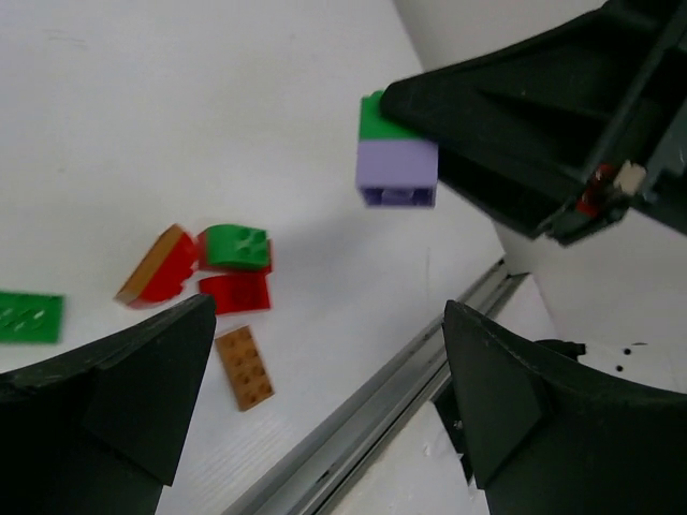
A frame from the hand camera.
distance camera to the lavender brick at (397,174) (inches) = 6
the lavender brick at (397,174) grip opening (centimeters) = 3
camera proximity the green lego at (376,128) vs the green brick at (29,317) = green lego
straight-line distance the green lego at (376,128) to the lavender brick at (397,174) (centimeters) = 2
